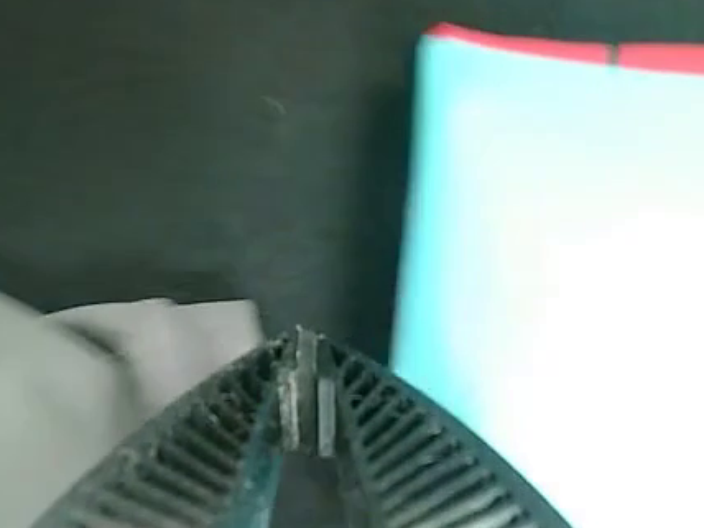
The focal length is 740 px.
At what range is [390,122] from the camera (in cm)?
18.8

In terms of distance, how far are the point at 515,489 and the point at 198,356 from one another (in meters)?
0.113

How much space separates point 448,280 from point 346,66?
0.213 feet

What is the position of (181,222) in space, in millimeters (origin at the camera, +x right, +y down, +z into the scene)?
(-43, -10, 189)

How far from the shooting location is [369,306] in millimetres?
194

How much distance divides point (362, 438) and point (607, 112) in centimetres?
9.3

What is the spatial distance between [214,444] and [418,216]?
0.243ft

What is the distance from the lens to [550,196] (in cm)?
15.6

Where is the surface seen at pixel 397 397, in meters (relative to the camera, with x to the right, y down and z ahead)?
(0.007, 0.020, 0.113)

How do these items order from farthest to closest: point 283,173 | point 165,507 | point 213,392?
point 283,173 → point 213,392 → point 165,507

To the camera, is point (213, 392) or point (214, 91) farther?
point (214, 91)

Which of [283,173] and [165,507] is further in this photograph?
[283,173]

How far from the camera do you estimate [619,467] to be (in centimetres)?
16.1

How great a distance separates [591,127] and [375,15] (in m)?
0.061

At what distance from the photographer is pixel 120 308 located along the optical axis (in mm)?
190

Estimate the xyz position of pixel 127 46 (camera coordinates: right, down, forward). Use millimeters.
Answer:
(-56, -54, 183)

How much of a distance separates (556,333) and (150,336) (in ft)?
0.325

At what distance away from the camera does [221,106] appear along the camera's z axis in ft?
0.609

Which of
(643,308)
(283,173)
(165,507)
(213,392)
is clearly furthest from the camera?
(283,173)

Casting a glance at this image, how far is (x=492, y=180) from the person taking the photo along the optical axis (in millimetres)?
157

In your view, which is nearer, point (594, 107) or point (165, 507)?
point (165, 507)

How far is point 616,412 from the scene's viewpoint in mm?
158

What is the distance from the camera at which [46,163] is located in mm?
186
